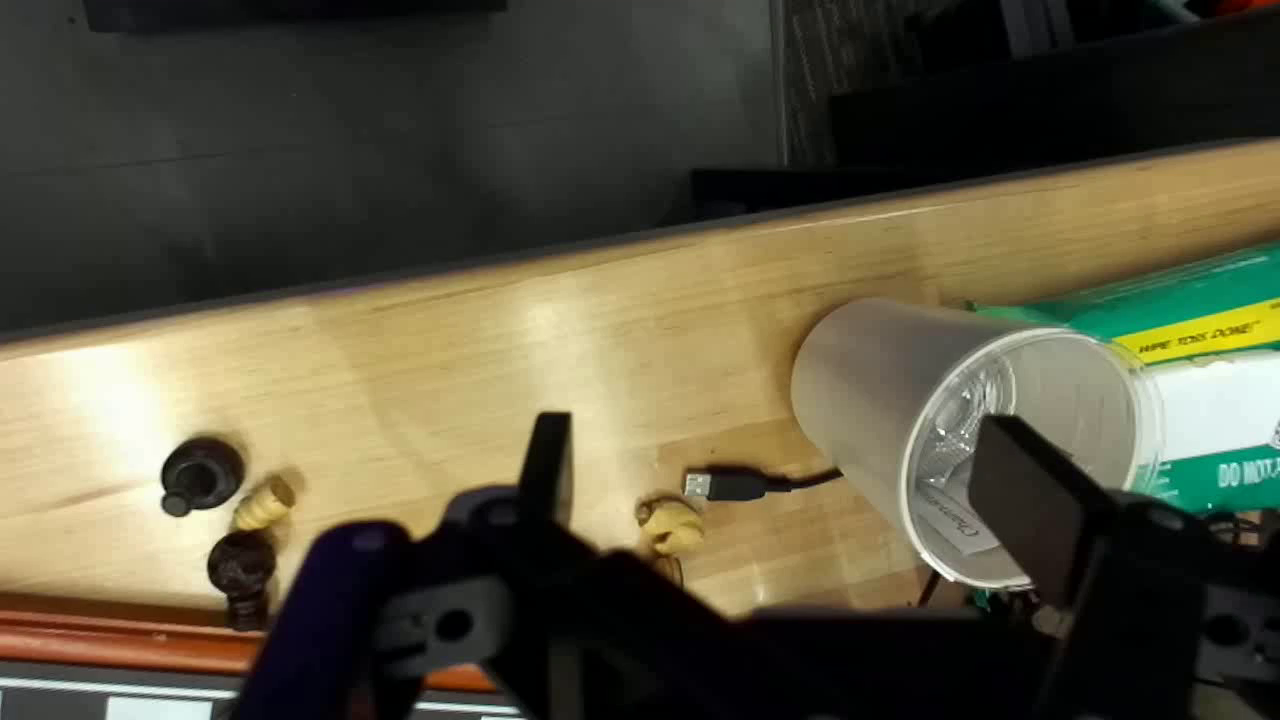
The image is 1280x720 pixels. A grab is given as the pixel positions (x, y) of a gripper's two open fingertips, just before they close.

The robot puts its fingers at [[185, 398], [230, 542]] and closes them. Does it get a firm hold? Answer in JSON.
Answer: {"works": false, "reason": "blocked"}

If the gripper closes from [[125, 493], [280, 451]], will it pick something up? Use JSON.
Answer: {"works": true}

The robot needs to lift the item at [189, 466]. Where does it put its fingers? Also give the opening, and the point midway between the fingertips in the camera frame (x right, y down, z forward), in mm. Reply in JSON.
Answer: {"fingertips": [[135, 488], [271, 458]], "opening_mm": 54, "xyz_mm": [-185, 48, 311]}

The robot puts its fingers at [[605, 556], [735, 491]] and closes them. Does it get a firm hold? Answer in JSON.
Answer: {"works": true}

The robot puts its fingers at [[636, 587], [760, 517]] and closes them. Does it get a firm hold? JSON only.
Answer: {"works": false, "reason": "slips"}

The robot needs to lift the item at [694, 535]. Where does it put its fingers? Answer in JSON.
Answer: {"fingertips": [[630, 549], [712, 498]]}

